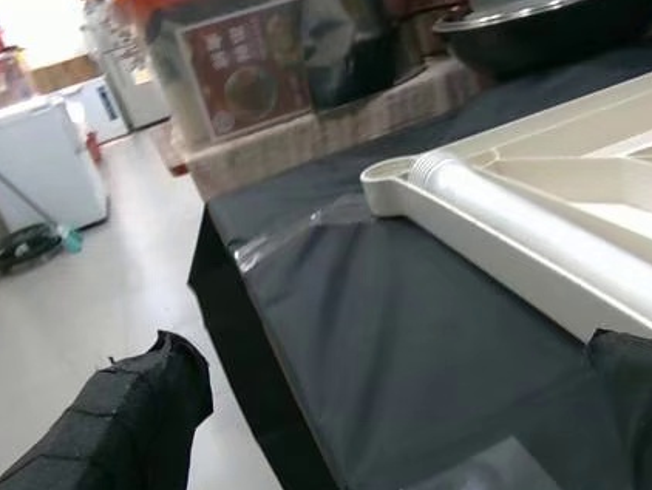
Question: Who's farther from the camera here, point (632, 184) or point (221, 42)? Answer in a sentence.
Answer: That's point (221, 42).

Question: Length of the straight line joining point (325, 61) and point (348, 44) in millimetres? Answer in a sentence.
Answer: I get 51 millimeters.

Question: the depth at point (325, 61) in millimetres? Tell me briefly.
Answer: Around 1037 millimeters.

Question: Please tell me the depth of point (640, 215) as seen from the camera. Answer in millimetres. Tell me briefly.
Answer: Maybe 379 millimeters.

Question: I'd like the distance from the camera to point (348, 44). Answer in millimetres. Answer in a sentence.
Answer: The depth is 1049 millimeters.

Question: Does point (598, 462) appear deeper in the image than point (115, 464)?
Answer: yes

Question: How far apart, point to point, are point (115, 464) and point (598, 462) in millimetres? Answer in a sentence.
Answer: I'd say 212 millimeters.

